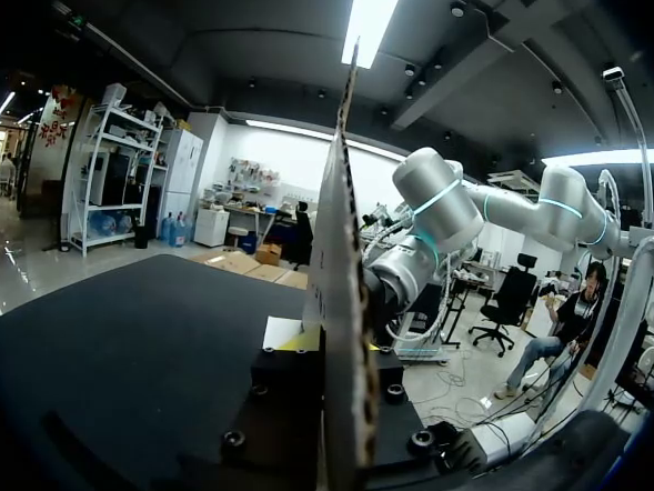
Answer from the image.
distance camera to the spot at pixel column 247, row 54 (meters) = 2.78
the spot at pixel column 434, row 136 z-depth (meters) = 4.33
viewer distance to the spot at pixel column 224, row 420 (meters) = 0.20
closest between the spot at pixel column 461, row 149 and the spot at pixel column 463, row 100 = spot at pixel column 463, row 100
